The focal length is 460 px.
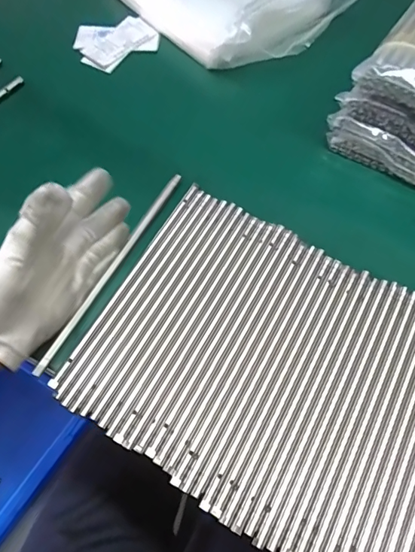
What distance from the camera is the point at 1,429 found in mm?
969

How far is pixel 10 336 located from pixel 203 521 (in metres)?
0.30

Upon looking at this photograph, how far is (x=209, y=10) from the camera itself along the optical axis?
55.8cm

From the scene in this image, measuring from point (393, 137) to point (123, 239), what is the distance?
0.833ft

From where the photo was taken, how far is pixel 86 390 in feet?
1.10

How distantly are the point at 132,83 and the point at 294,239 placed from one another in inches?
10.62

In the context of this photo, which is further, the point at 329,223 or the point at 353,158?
the point at 329,223

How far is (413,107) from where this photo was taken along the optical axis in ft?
1.29

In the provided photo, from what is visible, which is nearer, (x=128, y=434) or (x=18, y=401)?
(x=128, y=434)

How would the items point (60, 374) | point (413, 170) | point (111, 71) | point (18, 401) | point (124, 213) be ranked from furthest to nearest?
point (18, 401)
point (111, 71)
point (413, 170)
point (124, 213)
point (60, 374)

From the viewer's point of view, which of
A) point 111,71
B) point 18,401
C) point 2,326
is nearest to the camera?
point 2,326

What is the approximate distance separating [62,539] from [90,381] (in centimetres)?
21.9

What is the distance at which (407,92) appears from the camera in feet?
1.26

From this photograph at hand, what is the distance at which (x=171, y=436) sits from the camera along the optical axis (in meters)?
0.32

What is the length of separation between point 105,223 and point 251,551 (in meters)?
0.36

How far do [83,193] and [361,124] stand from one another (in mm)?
259

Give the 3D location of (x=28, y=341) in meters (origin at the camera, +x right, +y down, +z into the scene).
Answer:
(-0.131, 0.048, 0.325)

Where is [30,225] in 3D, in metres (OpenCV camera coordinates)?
(-0.112, -0.032, 0.282)

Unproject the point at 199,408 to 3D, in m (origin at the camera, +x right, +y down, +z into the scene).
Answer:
(-0.006, 0.097, 0.332)

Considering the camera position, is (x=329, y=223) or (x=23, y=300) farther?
(x=329, y=223)

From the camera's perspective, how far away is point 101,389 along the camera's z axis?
337mm

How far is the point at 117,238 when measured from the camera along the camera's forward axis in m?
0.38

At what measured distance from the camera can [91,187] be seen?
34.0 cm
